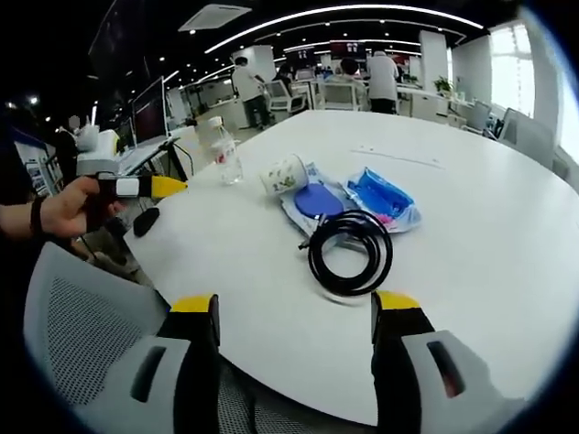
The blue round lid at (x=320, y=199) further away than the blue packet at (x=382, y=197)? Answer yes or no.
Yes
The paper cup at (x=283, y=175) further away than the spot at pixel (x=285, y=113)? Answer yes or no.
No
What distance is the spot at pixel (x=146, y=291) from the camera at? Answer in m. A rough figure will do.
0.25 m
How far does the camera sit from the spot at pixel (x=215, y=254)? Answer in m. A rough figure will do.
0.31 m
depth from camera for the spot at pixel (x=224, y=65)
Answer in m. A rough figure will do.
4.30 m
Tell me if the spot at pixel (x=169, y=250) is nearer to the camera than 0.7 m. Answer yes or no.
Yes
